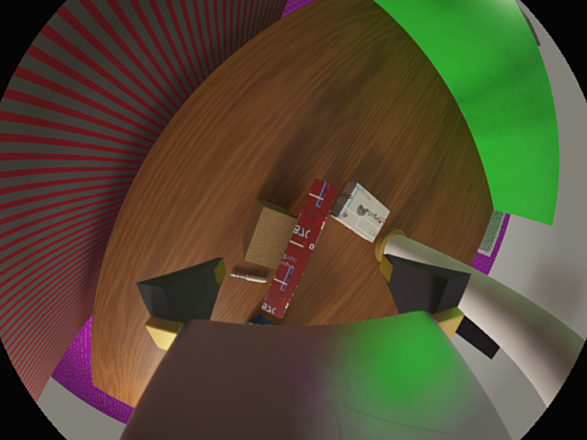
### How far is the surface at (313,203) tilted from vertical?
about 62°

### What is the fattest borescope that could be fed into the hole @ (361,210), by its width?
about 0.023 m

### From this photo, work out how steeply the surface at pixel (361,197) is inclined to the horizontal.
about 0°

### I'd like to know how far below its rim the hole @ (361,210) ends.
about 0.012 m

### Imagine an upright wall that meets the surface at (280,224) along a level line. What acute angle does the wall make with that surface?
about 90°

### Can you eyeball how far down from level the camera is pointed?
about 70°

